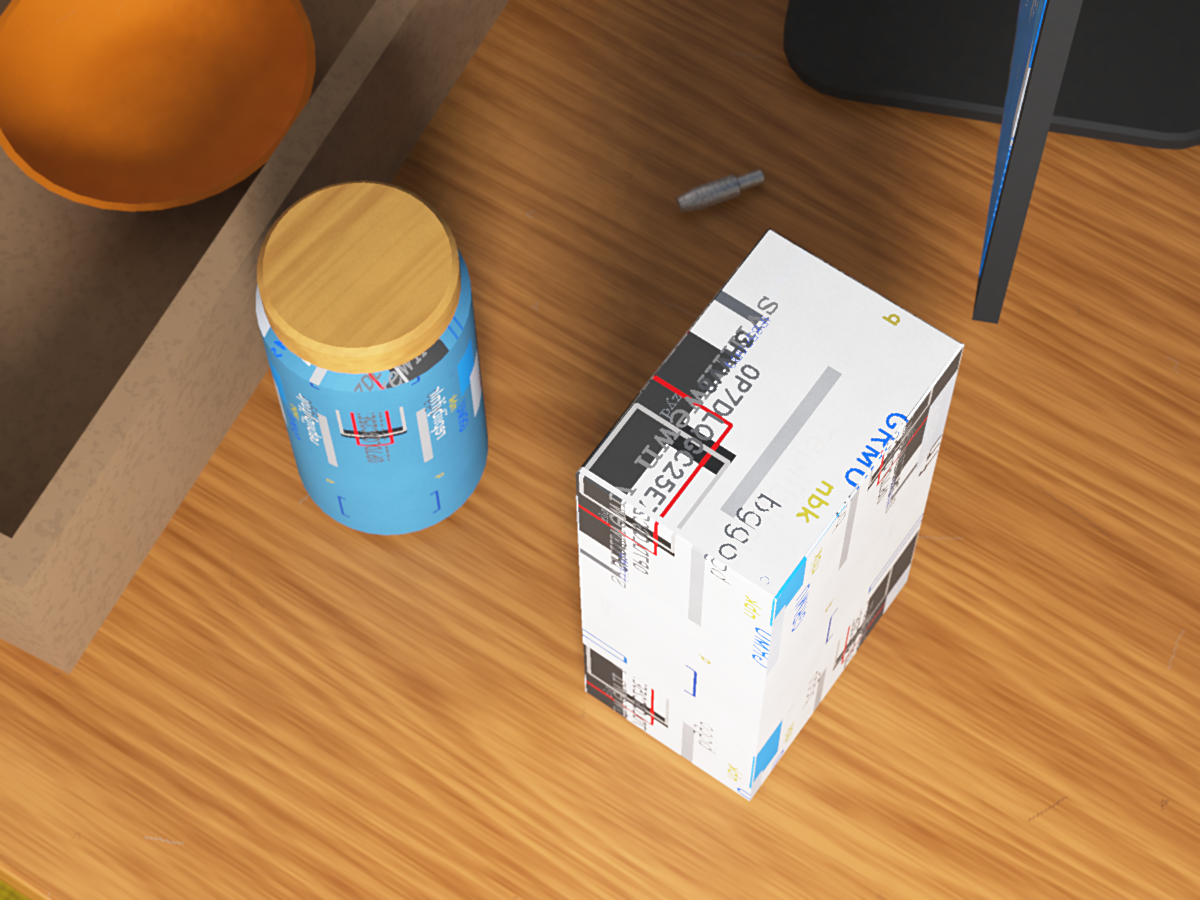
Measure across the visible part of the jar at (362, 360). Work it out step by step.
Actual size ≈ 6.5 cm
Edge pixels: (274, 382), (475, 332)
Size in the image = √((475 − 274)² + (382 − 332)²) = 207 px
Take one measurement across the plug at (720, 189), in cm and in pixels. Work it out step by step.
Actual size ≈ 3.4 cm
Edge pixels: (677, 205), (764, 175)
Size in the image = √((764 − 677)² + (205 − 175)²) = 92 px
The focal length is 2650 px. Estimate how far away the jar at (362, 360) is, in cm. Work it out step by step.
Depth = focal length × actual size / size in the image = 2650 × 6.5 / 207 = 83.2 cm
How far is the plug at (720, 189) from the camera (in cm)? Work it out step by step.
Depth = focal length × actual size / size in the image = 2650 × 3.4 / 92 = 97.9 cm
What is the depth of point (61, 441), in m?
0.927
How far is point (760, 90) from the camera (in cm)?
99.0
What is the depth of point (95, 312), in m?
0.949
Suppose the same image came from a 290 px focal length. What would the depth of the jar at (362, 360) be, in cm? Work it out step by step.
Depth = focal length × actual size / size in the image = 290 × 6.5 / 207 = 9.1 cm
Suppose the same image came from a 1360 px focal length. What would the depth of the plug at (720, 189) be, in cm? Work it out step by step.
Depth = focal length × actual size / size in the image = 1360 × 3.4 / 92 = 50.3 cm
